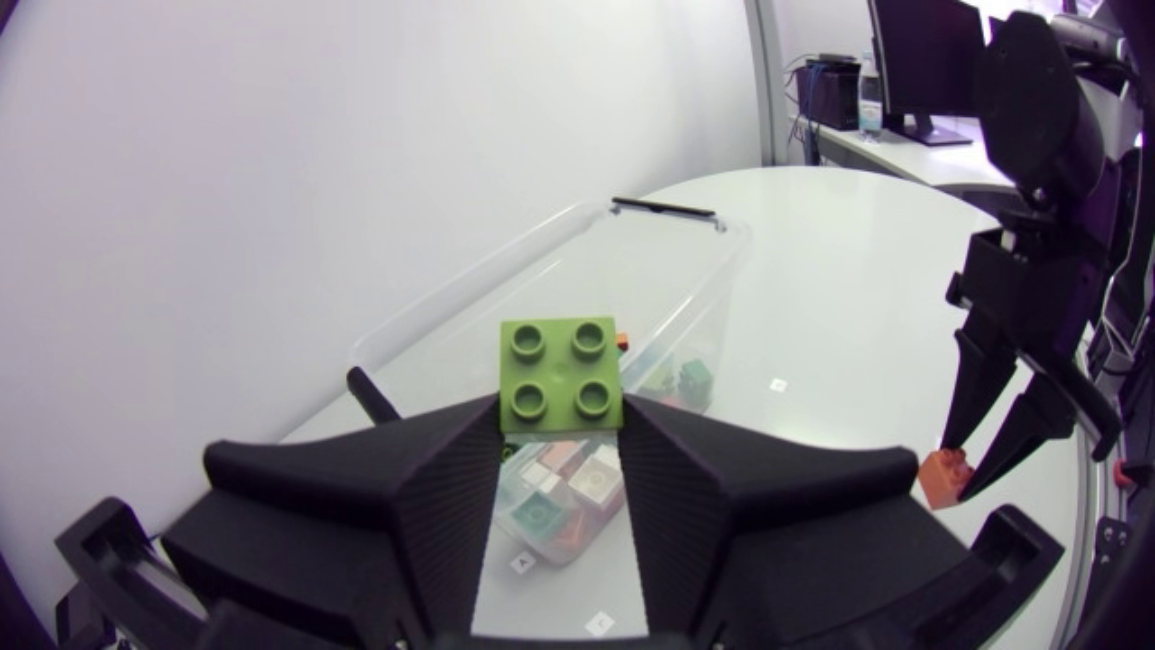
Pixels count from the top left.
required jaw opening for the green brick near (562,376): 0.031 metres
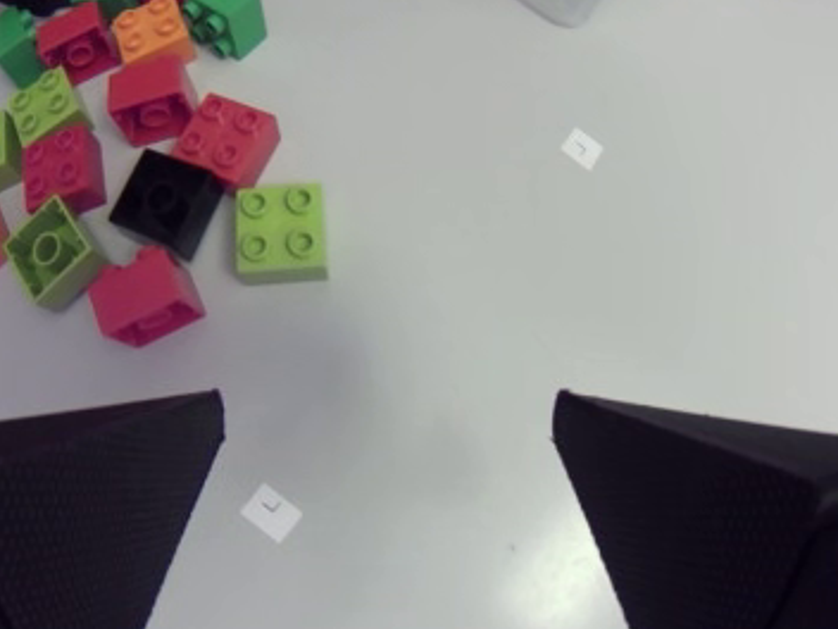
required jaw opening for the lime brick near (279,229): 0.032 metres
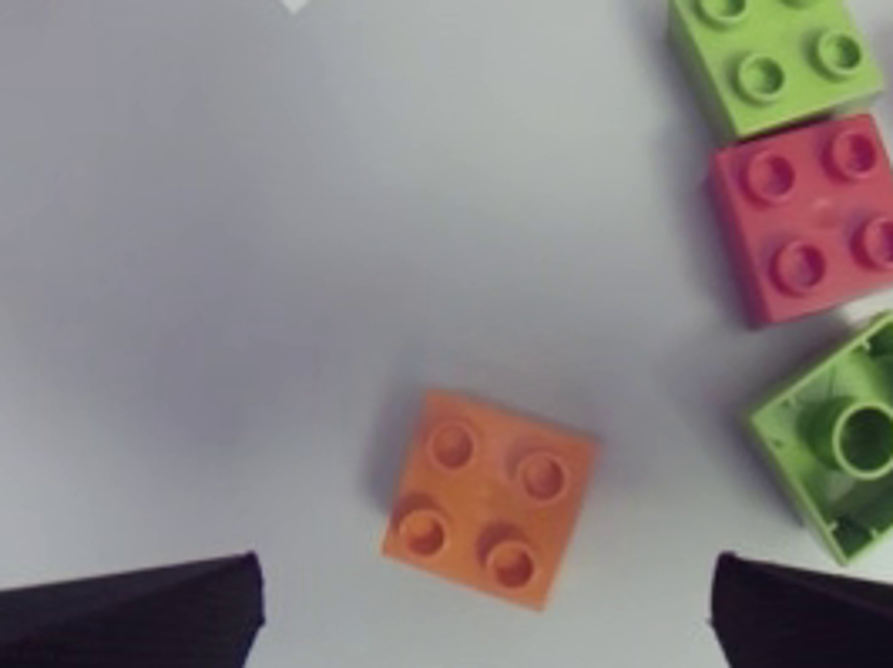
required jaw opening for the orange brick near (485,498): 0.031 metres
